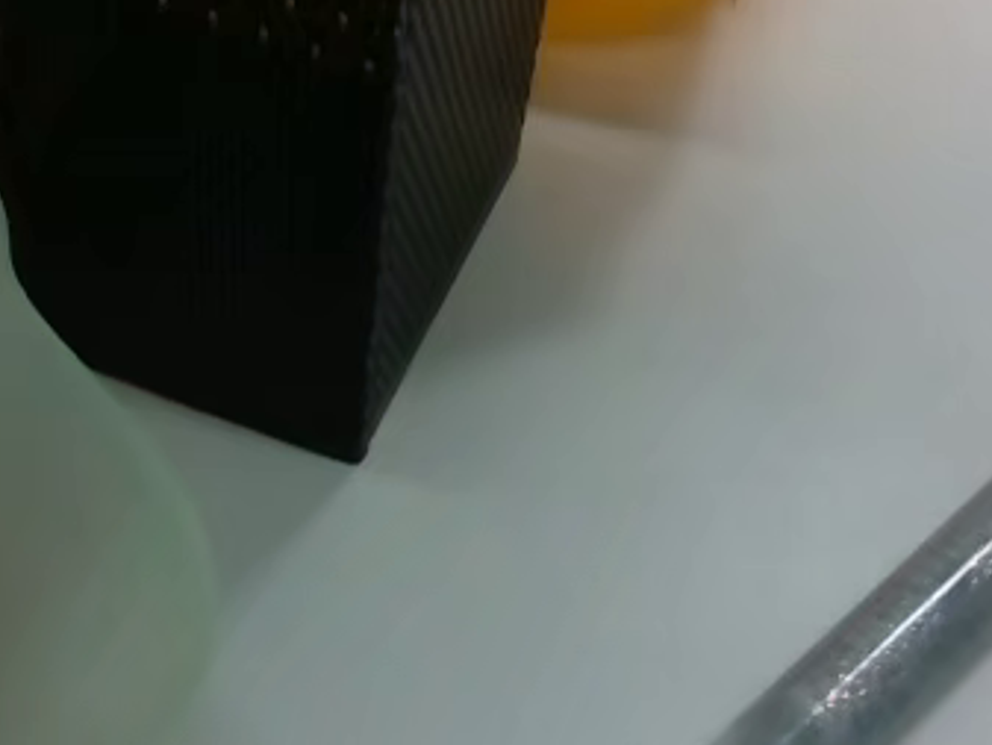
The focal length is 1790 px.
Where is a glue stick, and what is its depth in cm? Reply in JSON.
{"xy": [925, 625], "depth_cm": 24.5}
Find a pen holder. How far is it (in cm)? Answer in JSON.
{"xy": [236, 75], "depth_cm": 21.6}
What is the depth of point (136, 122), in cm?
23.0
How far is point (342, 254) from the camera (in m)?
0.234
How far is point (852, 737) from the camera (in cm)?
24.0
